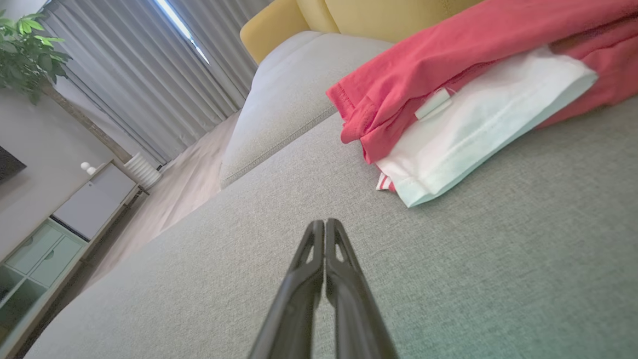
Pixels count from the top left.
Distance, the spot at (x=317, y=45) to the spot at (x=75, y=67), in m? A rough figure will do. Approx. 3.54 m.
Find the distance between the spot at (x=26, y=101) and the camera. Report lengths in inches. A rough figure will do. Approx. 101 in.
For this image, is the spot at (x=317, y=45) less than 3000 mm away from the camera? Yep.
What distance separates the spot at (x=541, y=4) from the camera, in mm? Approx. 197 mm.
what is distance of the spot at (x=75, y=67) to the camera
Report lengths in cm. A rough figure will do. Approx. 317 cm.
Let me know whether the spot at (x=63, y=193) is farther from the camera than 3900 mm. Nope.
